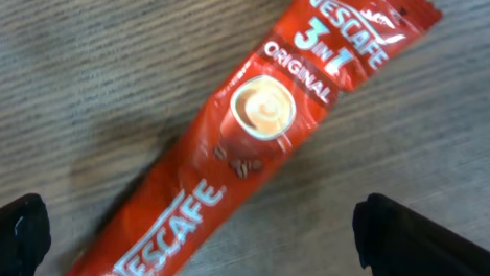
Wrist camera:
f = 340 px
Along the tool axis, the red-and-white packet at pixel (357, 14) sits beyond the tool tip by 1.6 centimetres.
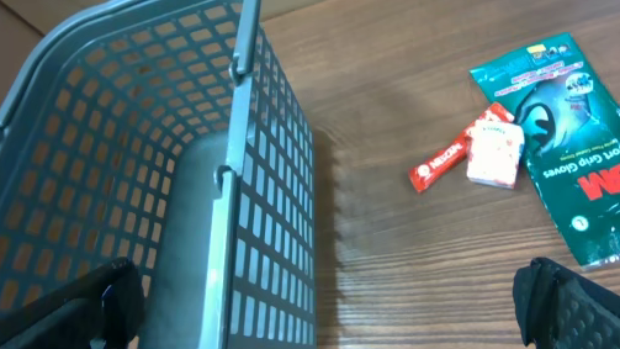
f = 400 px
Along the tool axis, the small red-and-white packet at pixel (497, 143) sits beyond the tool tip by 35.5 centimetres.
